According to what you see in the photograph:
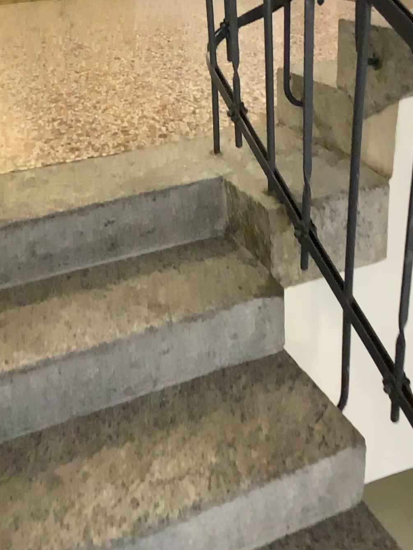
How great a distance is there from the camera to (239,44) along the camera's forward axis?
7.00 ft

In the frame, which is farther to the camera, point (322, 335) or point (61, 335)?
point (322, 335)

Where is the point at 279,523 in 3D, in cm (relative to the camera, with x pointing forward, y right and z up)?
(117, 13, -43)

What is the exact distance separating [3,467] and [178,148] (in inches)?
35.5

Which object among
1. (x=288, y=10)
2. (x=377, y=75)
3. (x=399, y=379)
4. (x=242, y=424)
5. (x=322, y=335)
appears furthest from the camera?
(x=288, y=10)

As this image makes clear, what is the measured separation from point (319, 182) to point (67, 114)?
38.2 inches

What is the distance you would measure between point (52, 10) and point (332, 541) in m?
4.07

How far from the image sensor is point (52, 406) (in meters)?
1.24

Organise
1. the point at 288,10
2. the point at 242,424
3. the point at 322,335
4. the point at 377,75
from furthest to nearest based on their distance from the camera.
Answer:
the point at 288,10 > the point at 322,335 > the point at 377,75 > the point at 242,424

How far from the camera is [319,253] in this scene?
117 centimetres

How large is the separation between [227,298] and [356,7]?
63 centimetres

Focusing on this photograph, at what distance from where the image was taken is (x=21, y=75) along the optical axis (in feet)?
8.68

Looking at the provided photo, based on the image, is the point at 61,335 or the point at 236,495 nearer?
the point at 236,495

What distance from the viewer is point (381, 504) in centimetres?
191

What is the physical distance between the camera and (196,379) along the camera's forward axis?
134 centimetres

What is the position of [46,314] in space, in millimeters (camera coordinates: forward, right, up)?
(1324, -321, -78)

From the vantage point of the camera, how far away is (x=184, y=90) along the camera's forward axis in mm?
2290

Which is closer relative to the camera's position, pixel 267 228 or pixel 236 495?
pixel 236 495

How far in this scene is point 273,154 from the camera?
62.8 inches

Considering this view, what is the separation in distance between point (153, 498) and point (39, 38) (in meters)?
2.95

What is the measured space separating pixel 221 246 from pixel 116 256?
0.24 m

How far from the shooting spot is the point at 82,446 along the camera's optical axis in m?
1.21

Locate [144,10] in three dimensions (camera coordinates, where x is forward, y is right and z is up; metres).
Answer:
(4.09, -0.40, 1.69)
